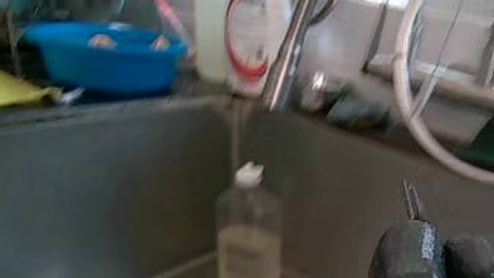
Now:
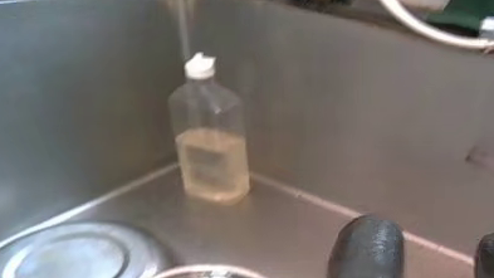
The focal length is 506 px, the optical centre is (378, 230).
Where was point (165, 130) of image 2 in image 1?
[208, 225]
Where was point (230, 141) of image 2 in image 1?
[267, 239]
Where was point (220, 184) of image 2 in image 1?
[252, 276]
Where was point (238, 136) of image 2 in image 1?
[274, 235]
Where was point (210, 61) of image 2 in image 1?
[259, 170]
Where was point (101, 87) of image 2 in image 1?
[158, 187]
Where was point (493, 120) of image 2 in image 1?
out of view
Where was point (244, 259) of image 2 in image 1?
out of view
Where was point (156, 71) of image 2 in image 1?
[206, 173]
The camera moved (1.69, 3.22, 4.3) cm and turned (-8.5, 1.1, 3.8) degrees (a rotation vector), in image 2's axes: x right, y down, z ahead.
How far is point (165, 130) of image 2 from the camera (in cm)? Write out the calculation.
In image 1: (208, 225)
Lens distortion: small
Corrected for the turn = (208, 225) rotated by (8.5, -1.1, -3.8) degrees = (193, 161)
Shift in y = 161 - 130 = 31 px
Pixels from centre = 161 - 230 = -69 px
Depth = (focal length * move down - pixels from centre * move ahead) / shift = (506 * 3.22 - (-69) * 4.3) / 31 = (1629.32 - (-296.7)) / 31 = 1926.02 / 31 = 62.1 cm
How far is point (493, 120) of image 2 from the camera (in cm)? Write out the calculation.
In image 1: out of view, so can't triangulate
Depth by eye ~ 45.5 cm
